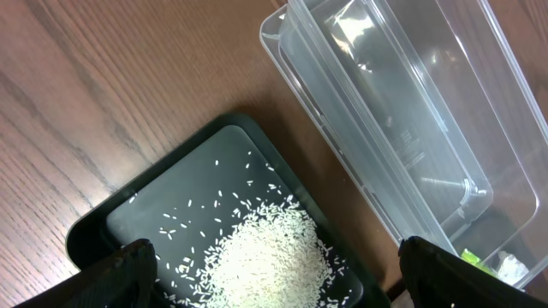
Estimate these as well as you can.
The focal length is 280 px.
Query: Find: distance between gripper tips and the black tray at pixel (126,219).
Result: approx. 220 mm
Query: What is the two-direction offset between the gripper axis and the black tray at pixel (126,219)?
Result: 142 mm left, then 98 mm down
